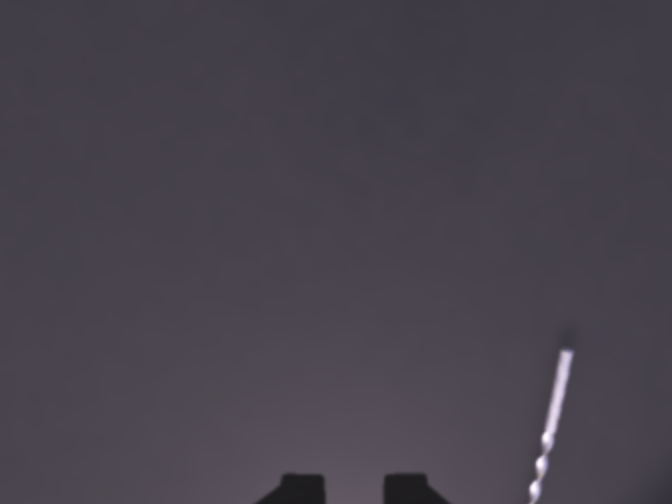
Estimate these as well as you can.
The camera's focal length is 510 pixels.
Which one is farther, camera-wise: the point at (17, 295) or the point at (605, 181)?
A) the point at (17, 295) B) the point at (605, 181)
A) the point at (17, 295)
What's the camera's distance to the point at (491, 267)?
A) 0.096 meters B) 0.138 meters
B) 0.138 meters
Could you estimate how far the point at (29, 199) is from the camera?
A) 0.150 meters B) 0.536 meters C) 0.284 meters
A) 0.150 meters
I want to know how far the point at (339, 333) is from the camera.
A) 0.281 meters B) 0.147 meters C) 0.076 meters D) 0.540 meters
B) 0.147 meters
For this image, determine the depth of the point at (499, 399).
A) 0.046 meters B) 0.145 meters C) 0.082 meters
B) 0.145 meters
